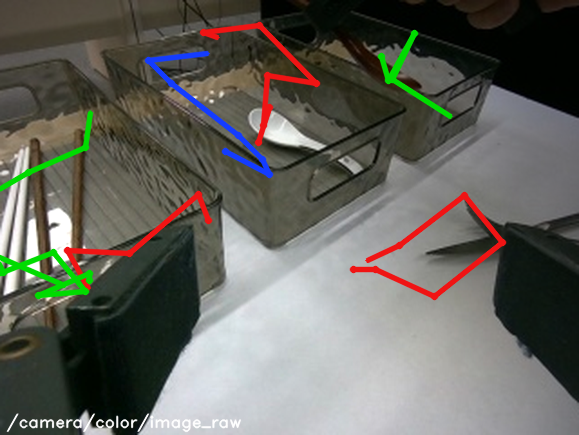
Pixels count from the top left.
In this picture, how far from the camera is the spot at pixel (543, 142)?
452 mm.
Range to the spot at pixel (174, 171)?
Roughly 281 mm.
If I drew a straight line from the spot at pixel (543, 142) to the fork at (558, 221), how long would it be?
About 163 mm.
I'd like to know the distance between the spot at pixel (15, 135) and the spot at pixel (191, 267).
Around 382 mm, point to point.
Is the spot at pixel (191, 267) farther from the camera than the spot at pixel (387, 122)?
No
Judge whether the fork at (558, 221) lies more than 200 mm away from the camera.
Yes
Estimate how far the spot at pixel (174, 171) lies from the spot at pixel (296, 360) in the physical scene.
I get 152 mm.
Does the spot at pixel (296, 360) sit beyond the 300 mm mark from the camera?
No
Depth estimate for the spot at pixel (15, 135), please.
383 mm or so.
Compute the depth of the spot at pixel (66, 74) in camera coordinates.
Maybe 374 mm.
